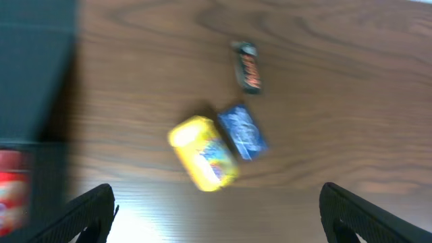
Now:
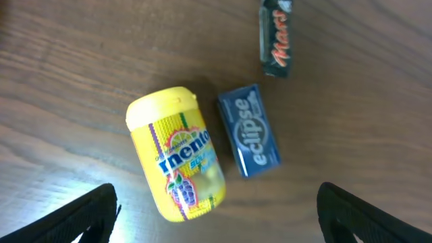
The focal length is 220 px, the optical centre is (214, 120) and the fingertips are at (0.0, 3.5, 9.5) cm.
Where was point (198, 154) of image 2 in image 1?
[218, 152]
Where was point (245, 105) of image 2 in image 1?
[235, 117]
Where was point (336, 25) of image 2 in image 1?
[286, 51]
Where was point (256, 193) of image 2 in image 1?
[257, 169]
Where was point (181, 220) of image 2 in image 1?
[215, 189]
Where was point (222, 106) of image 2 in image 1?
[221, 120]
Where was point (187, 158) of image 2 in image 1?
[212, 156]
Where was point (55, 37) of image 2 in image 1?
[116, 101]
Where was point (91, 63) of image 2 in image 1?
[139, 111]
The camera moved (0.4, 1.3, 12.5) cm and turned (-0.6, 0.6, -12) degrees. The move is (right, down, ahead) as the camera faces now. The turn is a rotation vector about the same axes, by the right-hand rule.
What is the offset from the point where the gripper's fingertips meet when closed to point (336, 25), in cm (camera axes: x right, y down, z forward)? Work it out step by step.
In image 1: (286, 51)
Lens distortion: small
Corrected for the turn = (286, 51) rotated by (0.6, -0.6, 12) degrees = (297, 65)
Disparity in y = 65 - 25 = 40 px
Pixels from centre = 65 - 120 = -55 px
Depth = (focal length * move down - pixels from centre * move ahead) / disparity = (220 * 1.3 - (-55) * 12.5) / 40 = (286 - (-687.5)) / 40 = 973.5 / 40 = 24.3 cm
Right of the camera ~ 13.7 cm
Down from the camera ~ -10.6 cm
Offset = (right, down, depth) - fingertips = (13.7, -10.6, 24.3) - (0.0, 3.5, 9.5) = (13.7, -14.1, 14.8) cm
Is that point where the fingertips would close? no
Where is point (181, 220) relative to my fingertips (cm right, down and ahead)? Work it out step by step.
In image 1: (215, 189)
Lens distortion: small
Corrected for the turn = (215, 189) rotated by (0.6, -0.6, 12) degrees = (199, 185)
Disparity in y = 185 - 220 = -35 px
Pixels from centre = 185 - 120 = 65 px
Depth = (focal length * move down - pixels from centre * move ahead) / disparity = (220 * 1.3 - 65 * 12.5) / (-35) = (286 - 812.5) / (-35) = -526.5 / (-35) = 15.0 cm
Right of the camera = (x - centre x) * depth / focal length = (181 - 214) * 15.0 / 220 = -2.2 cm
Down from the camera = (y - centre y) * depth / focal length = (220 - 120) * 15.0 / 220 = 6.8 cm
Offset = (right, down, depth) - fingertips = (-2.2, 6.8, 15.0) - (0.0, 3.5, 9.5) = (-2.2, 3.3, 5.5) cm
Is that point where the fingertips would close? no
